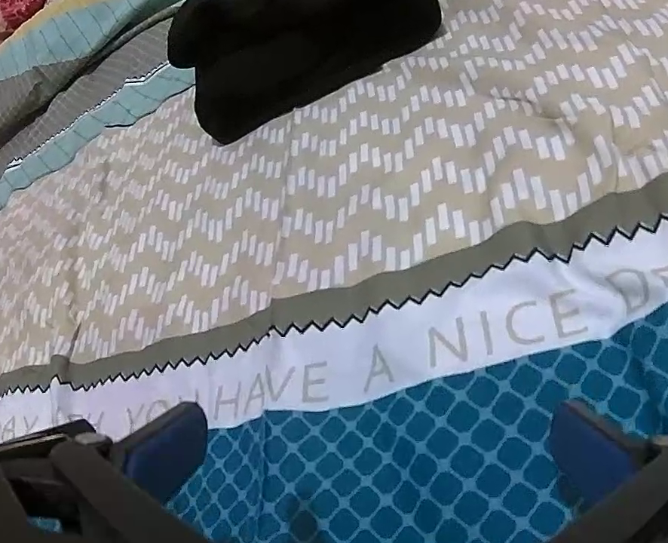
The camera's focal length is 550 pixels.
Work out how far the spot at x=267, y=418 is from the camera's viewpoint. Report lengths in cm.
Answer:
The spot at x=267, y=418 sits about 22.5 cm away.
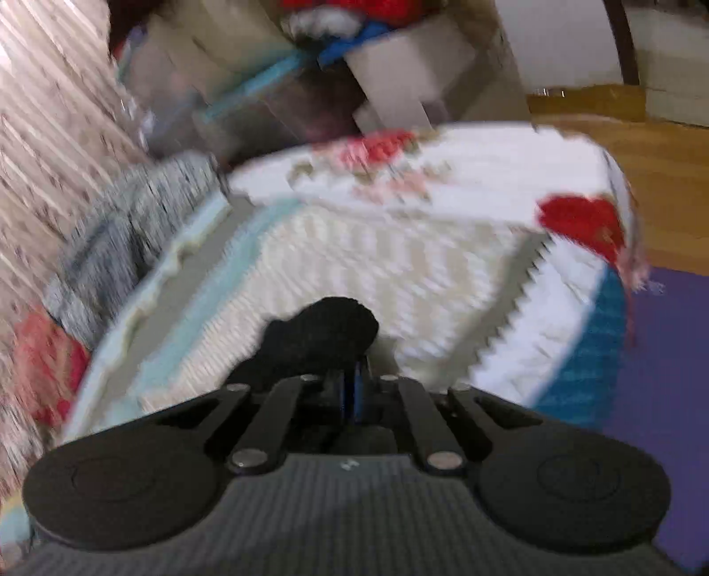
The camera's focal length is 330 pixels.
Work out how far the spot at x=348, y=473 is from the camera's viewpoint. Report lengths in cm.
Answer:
The spot at x=348, y=473 sits about 5.3 cm away.
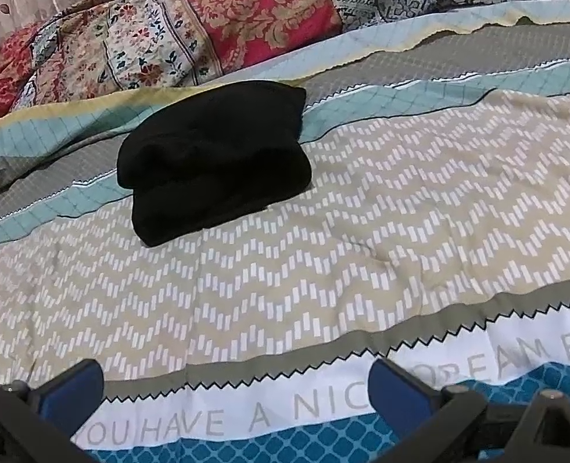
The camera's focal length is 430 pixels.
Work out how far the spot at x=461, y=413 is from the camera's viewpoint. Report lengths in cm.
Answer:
The spot at x=461, y=413 sits about 7.9 cm away.
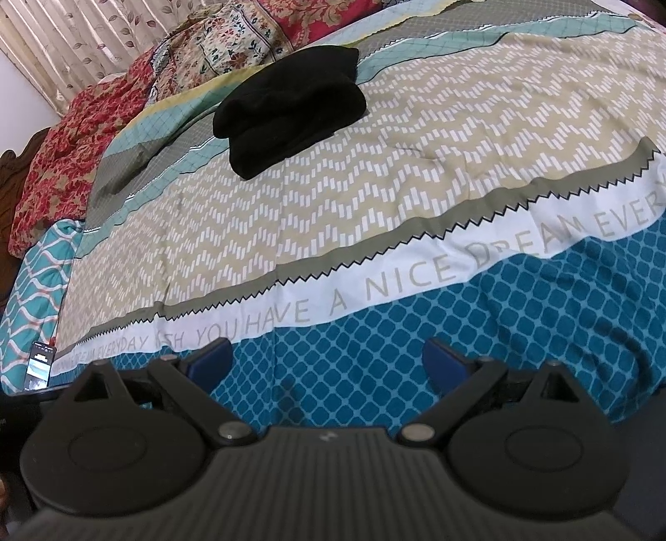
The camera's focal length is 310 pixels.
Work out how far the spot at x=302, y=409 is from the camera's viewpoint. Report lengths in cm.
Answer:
The spot at x=302, y=409 sits about 18.2 cm away.
